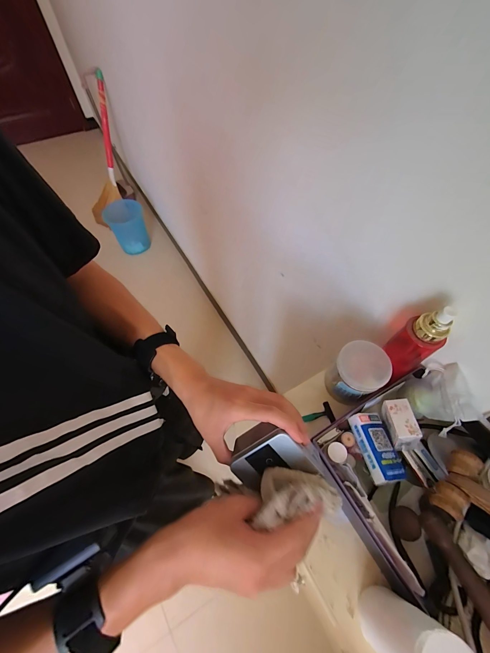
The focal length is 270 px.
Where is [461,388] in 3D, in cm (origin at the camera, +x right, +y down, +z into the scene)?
(33.5, 9.6, 42.0)

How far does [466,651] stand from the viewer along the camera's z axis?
25.2 centimetres

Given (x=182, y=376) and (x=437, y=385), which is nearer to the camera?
(x=182, y=376)

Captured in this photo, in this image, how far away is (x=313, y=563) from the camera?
0.394 metres

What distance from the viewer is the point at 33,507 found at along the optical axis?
0.194 metres

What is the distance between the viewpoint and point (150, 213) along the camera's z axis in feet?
7.730

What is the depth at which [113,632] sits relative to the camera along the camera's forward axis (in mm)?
235

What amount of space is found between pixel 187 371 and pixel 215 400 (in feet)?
0.197

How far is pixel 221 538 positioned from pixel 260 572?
0.041 m

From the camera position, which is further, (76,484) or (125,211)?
(125,211)

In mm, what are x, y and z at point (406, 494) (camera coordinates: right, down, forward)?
(262, 272, 442)

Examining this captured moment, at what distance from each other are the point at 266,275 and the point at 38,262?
1.008 metres

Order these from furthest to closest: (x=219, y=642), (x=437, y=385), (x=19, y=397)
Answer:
(x=219, y=642)
(x=437, y=385)
(x=19, y=397)

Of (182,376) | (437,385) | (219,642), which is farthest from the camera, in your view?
(219,642)

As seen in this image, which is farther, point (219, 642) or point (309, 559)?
point (219, 642)

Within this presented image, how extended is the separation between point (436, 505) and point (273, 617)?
4.024 ft

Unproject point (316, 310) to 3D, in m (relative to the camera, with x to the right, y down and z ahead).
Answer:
(0.210, -0.048, 0.799)

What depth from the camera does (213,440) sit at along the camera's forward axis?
33.5cm

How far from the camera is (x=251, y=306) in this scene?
1.461 metres

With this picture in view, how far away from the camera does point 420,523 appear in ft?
1.287

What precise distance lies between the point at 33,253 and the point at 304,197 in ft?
1.944

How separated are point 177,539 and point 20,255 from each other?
28.4cm

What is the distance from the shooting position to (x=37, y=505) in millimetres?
196
